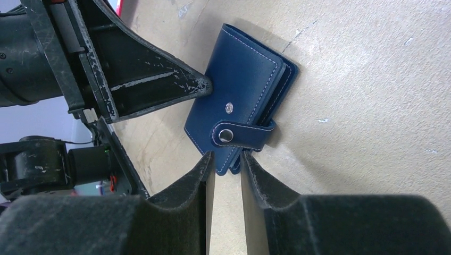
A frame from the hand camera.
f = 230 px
Ignoring left-right and up-down, how far ahead of the fingers along the gripper's pointing direction is the navy card holder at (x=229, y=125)?
17 mm

Determine whether the gripper is lined up with the navy card holder to a tolerance of 20 mm.
A) No
B) Yes
B

